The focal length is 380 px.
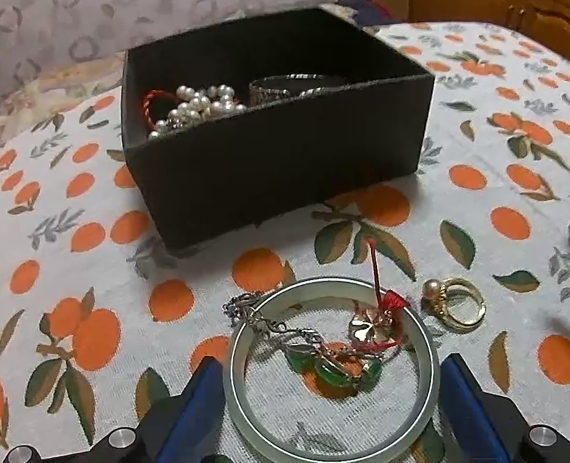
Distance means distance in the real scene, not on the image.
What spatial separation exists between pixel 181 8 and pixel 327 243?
2034 millimetres

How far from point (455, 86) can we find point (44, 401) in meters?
0.316

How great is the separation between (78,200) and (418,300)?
18.8 centimetres

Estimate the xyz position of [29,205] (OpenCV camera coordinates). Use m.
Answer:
(-0.164, -0.020, 0.204)

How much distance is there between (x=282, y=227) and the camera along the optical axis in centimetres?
16.9

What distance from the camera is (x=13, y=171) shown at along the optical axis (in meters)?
0.236

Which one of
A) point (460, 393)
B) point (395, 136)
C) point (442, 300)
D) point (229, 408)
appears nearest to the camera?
point (460, 393)

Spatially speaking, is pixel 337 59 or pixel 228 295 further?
pixel 337 59

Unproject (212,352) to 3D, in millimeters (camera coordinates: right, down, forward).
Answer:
(-27, 43, 132)

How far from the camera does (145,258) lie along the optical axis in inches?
6.46

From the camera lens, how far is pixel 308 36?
23.3 centimetres

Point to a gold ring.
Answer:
[458,304]

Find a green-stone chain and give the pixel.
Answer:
(327, 369)

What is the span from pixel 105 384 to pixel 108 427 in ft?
0.057

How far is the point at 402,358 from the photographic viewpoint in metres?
0.123

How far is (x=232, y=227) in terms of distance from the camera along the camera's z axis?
6.59 inches

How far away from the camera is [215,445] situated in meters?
0.109

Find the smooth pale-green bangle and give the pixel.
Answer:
[330, 453]

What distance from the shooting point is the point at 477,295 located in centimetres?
13.6

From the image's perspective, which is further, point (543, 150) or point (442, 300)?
point (543, 150)
